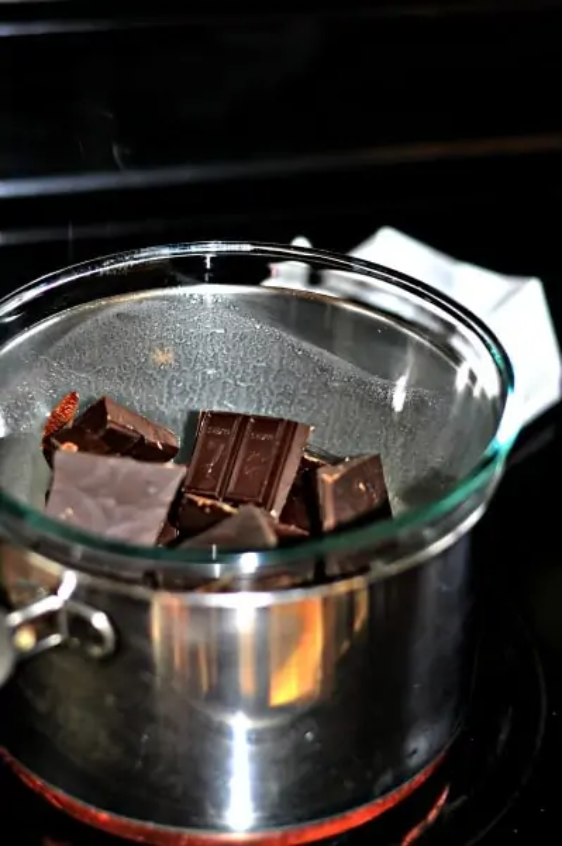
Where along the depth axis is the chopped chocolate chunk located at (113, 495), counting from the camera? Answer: Estimated at 0.664 meters.
